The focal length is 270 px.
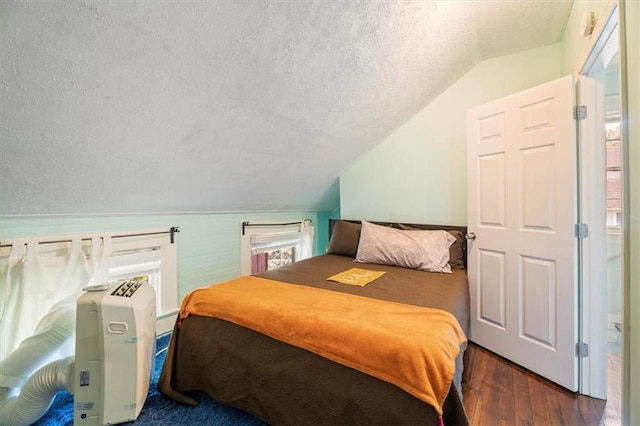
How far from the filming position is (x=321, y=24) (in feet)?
4.50

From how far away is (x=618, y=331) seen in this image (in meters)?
2.16

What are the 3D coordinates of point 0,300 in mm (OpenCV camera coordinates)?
(-1730, 474, 1447)

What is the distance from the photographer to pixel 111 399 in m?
1.26

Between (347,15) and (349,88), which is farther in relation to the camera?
(349,88)

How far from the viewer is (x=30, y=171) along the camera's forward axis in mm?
1354

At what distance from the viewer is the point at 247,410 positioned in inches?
50.0

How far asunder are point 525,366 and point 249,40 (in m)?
2.57

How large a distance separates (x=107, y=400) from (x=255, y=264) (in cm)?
194

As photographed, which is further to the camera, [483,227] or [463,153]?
[463,153]

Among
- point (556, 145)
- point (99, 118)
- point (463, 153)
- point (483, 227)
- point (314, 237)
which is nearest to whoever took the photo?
point (99, 118)

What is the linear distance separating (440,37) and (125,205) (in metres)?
2.50

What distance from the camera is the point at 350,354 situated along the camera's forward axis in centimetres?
102

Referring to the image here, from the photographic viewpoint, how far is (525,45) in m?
2.12

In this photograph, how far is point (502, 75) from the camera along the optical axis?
89.6 inches

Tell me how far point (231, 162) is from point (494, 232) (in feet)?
6.67

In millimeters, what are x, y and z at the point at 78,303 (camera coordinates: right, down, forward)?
(-1140, 427, 1262)

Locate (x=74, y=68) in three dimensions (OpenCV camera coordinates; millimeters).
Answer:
(-1000, -589, 1089)

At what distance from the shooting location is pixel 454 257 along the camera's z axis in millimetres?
2238

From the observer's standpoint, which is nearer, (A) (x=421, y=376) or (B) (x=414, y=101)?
(A) (x=421, y=376)

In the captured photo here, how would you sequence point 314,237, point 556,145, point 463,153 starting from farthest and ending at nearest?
1. point 314,237
2. point 463,153
3. point 556,145

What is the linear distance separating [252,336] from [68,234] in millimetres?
1422

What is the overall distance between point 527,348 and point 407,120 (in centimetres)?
211
